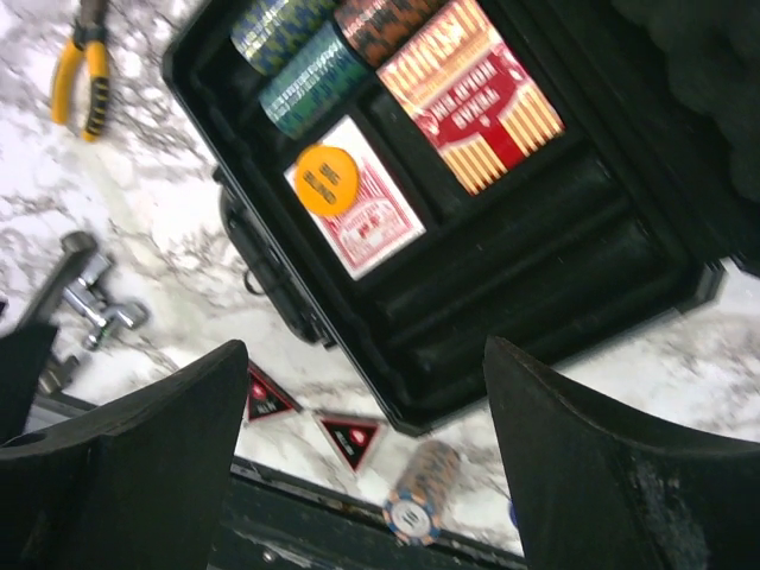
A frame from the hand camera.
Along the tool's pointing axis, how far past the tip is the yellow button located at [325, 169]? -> Estimated 18.4 cm.
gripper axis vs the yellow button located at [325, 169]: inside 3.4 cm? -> no
